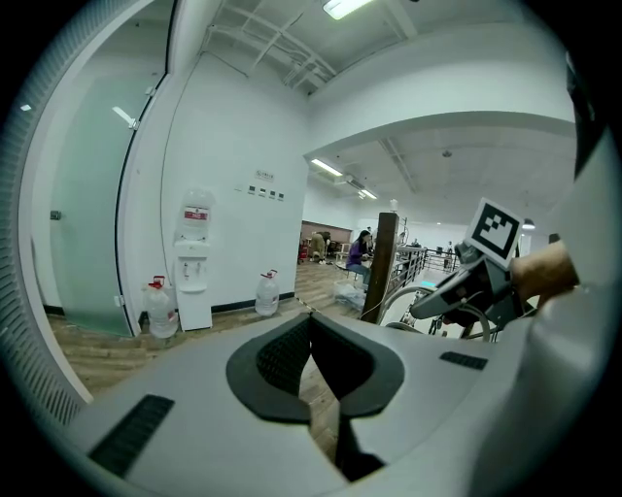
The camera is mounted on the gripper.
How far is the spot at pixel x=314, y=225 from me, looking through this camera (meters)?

about 5.075 m

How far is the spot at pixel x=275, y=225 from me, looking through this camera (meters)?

about 1.794 m

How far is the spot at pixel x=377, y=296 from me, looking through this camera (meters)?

about 1.098 m

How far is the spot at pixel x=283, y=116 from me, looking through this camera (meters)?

about 1.538 m

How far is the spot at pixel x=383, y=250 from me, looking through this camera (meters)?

about 1.084 m

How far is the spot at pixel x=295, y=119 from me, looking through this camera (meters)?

about 1.667 m

